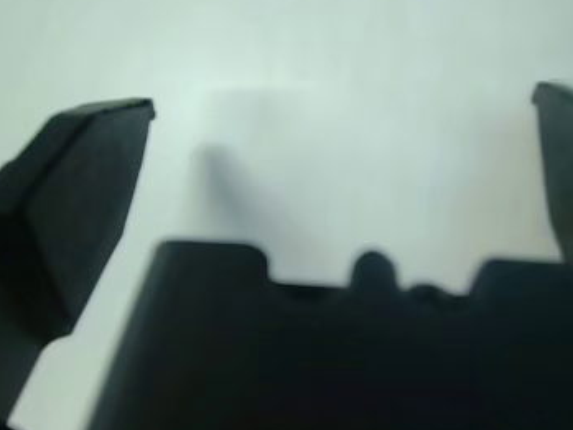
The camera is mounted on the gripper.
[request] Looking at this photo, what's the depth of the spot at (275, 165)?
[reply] around 12.5 cm
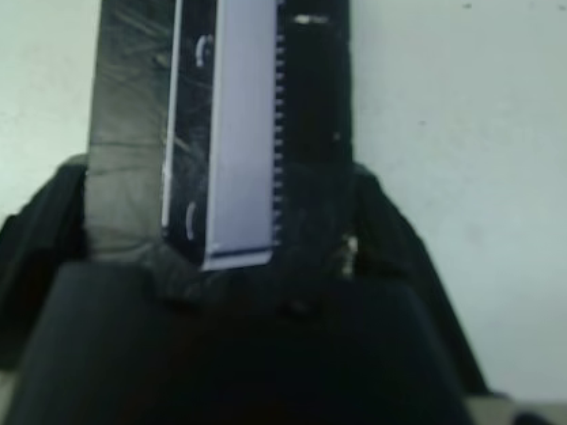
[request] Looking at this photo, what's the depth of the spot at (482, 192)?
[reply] around 13.2 cm
